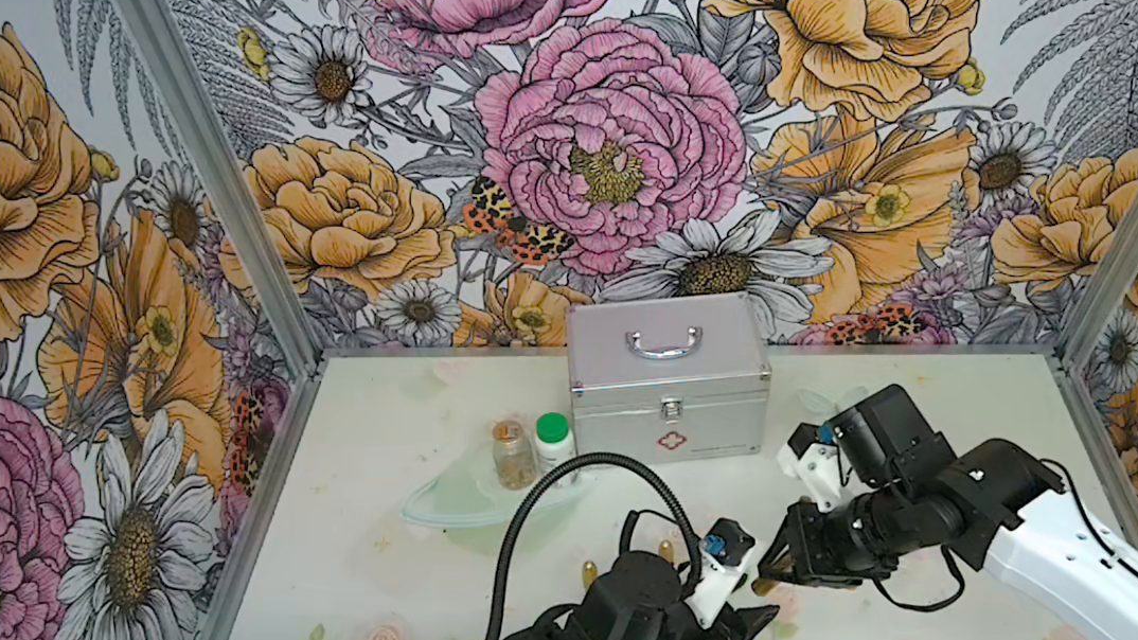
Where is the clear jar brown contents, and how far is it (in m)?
(512, 456), 1.038 m
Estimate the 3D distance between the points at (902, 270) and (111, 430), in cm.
100.4
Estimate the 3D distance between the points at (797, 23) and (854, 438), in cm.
53.7
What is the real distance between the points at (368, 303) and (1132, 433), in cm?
112.9
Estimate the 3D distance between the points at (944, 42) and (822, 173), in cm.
20.1
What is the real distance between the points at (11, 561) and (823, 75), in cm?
96.1
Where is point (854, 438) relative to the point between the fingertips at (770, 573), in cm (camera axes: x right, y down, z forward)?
4.6, -13.2, -14.1
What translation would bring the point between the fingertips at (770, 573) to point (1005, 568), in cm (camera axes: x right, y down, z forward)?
12.3, -4.7, -23.7
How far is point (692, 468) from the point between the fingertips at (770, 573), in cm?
33.1
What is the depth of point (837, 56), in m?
0.931
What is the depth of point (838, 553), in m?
0.675
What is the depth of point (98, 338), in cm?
81.3
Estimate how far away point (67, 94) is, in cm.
77.7
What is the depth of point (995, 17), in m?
0.906
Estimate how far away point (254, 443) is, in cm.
113.3
